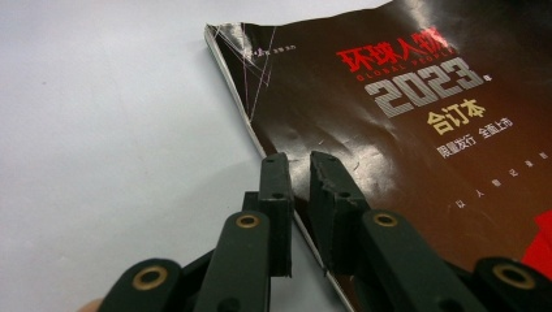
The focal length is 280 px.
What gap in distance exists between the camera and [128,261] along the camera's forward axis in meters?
0.10

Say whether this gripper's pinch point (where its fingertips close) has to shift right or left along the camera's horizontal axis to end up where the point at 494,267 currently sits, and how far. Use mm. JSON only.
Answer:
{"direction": "right", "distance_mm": 32}

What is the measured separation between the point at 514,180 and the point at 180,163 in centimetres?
16.1

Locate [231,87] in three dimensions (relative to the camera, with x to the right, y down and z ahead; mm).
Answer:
(-21, -34, 139)

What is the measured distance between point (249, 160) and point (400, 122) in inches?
3.09

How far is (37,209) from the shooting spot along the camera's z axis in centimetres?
10.0

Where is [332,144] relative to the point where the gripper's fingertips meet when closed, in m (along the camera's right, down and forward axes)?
(0.014, -0.011, 0.006)

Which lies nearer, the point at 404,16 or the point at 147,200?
the point at 147,200

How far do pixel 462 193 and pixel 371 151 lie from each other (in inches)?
1.90

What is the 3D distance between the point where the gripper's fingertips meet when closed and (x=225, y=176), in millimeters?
31

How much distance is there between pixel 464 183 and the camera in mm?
133

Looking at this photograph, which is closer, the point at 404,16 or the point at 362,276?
the point at 362,276

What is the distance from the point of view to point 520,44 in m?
0.20

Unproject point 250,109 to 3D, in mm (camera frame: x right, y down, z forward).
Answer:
(-11, -22, 133)

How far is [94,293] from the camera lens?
9.0cm

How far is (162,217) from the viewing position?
10.5cm

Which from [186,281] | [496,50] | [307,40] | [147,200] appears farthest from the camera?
[496,50]

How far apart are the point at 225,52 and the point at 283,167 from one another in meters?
0.09

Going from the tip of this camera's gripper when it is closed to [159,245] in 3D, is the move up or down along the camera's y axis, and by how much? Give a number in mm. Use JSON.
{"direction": "down", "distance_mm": 25}

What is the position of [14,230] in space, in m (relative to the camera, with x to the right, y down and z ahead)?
(-0.088, 0.025, 0.095)

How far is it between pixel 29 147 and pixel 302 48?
5.36 inches

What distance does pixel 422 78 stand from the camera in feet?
0.54

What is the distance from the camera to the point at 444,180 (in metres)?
0.12

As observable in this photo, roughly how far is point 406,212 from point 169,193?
0.296ft

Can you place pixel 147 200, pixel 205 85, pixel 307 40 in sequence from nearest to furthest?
pixel 147 200
pixel 205 85
pixel 307 40

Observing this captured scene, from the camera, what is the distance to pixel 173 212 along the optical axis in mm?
106

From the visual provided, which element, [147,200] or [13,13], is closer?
[147,200]
